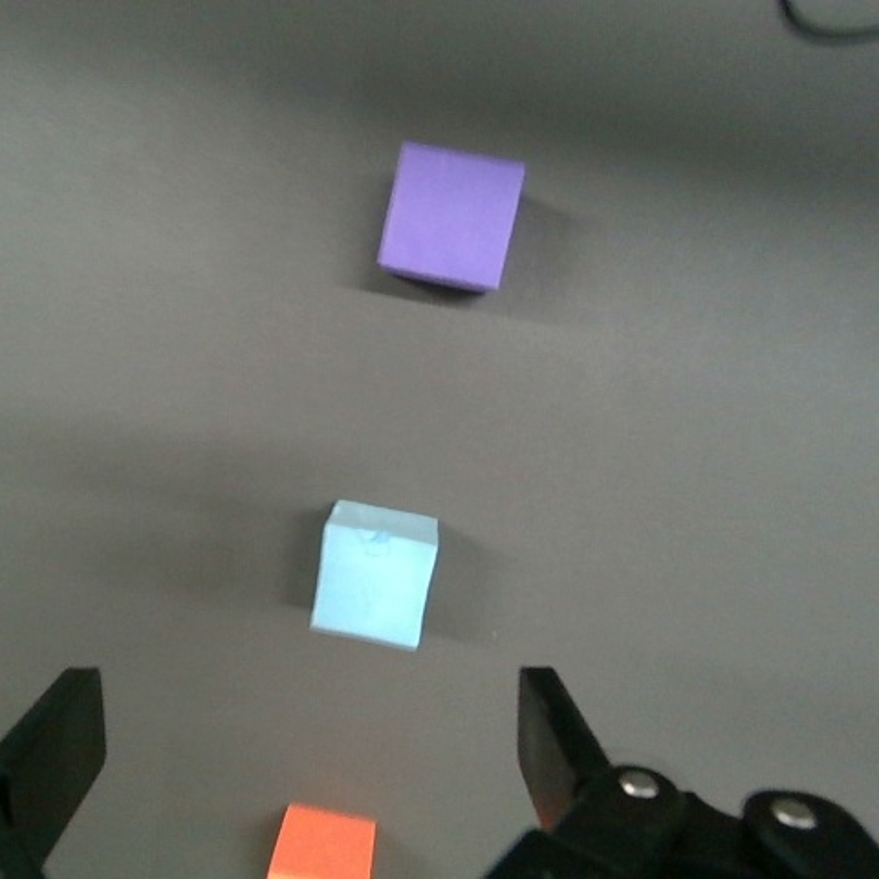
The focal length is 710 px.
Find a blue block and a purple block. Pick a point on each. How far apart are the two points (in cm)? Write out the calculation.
Blue block: at (376, 574), depth ≈ 38.1 cm
Purple block: at (449, 217), depth ≈ 34.9 cm
Difference across the image ≈ 18.5 cm
Depth difference = 38.1 − 34.9 = 3.2 cm
Straight-line distance = √(difference across the image² + depth difference²) = √(18.5² + 3.2²) = 18.8 cm
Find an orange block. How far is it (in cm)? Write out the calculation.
Position in the image: (321, 846)
Opposite edges: (275, 841), (374, 841)
Size in the image = 374 − 275 = 99 px
True size ≈ 6.3 cm
Depth = focal length × true size / size in the image = 710 × 6.3 / 99 = 45.2 cm
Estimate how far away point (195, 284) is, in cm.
42.4
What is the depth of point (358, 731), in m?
0.457
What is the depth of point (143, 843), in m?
0.486
